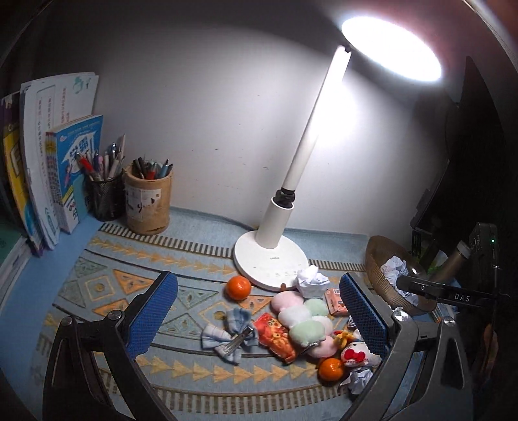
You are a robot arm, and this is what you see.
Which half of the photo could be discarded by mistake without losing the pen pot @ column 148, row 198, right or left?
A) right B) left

A)

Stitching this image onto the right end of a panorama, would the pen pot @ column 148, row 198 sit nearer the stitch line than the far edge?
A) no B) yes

B)

